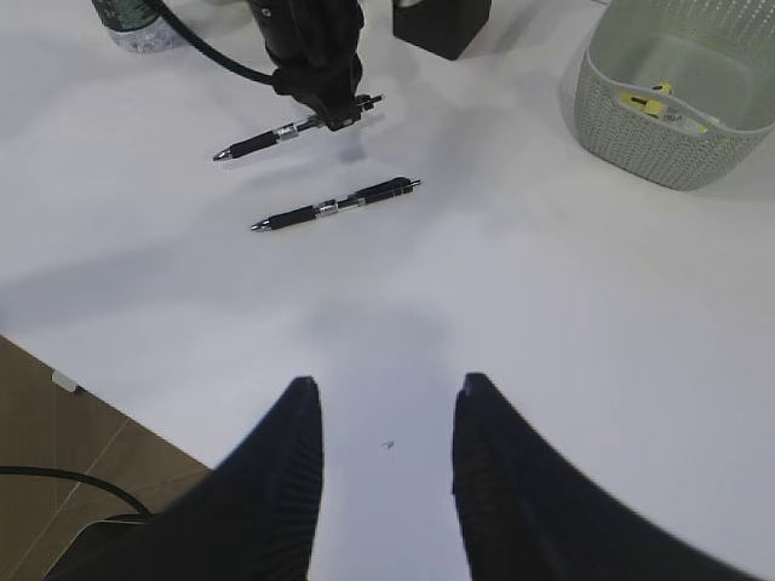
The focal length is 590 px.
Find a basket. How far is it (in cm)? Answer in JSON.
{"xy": [644, 103], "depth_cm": 46.6}
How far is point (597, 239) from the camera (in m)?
0.482
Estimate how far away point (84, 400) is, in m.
1.198
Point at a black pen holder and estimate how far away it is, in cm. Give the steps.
Location: (442, 27)
Edge pixels: (394, 30), (480, 30)
Apparent span = 480 − 394 = 86 px
Real span ≈ 8.5 cm
Depth = focal length × real span / apparent span = 590 × 8.5 / 86 = 58.3 cm
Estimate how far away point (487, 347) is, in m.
0.439
